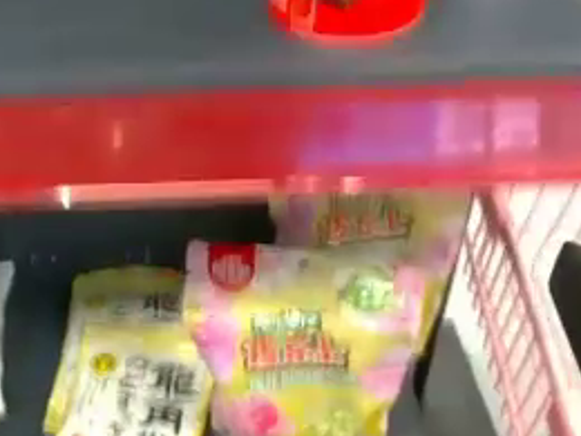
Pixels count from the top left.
What's the camera's distance to point (322, 10) in millimeters?
Answer: 295 millimetres.
What's the camera's distance to point (16, 74) in millimeters?
Answer: 280 millimetres.
What's the camera's distance to point (445, 19) in millimeters?
Answer: 325 millimetres.
What's the camera's distance to point (271, 260) in millimeters?
Answer: 549 millimetres.
What's the camera's distance to point (119, 21) in millimeters?
Answer: 317 millimetres.
What's the camera's distance to point (463, 408) in millimeters?
Answer: 1252 millimetres.
Point (432, 173) is how far from the camera in millimeters?
Answer: 310 millimetres.
